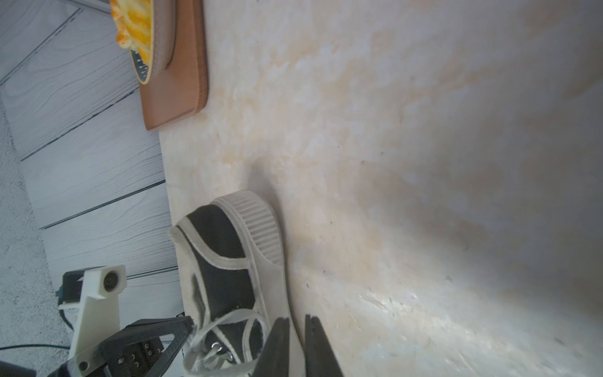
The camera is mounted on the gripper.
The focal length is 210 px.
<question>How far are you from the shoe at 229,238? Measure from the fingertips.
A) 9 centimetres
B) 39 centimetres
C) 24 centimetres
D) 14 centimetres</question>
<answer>A)</answer>
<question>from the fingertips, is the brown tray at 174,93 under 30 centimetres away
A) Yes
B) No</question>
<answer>B)</answer>
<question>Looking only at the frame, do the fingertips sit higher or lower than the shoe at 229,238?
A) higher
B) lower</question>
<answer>B)</answer>
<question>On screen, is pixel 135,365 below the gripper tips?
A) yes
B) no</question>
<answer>A)</answer>
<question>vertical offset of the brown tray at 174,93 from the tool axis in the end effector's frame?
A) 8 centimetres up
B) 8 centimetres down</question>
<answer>A)</answer>
